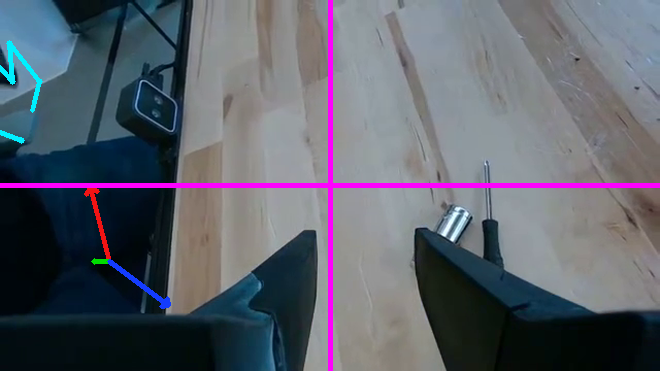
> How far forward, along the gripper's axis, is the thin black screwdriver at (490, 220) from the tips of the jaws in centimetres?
About 8.4 cm.
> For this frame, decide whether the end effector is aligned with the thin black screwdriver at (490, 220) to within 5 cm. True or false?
False.
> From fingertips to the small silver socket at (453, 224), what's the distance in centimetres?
About 11.3 cm.
